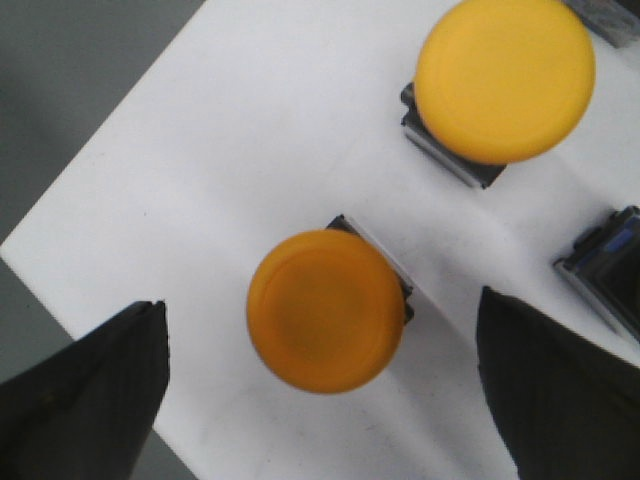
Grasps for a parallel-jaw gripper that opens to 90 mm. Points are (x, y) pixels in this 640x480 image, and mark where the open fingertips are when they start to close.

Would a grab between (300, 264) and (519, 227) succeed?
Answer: No

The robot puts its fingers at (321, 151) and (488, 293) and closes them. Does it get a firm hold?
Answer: No

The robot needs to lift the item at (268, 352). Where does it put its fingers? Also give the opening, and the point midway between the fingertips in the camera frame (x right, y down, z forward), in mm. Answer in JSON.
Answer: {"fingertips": [[261, 223], [421, 366]], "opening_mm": 62, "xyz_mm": [5, 22, 144]}

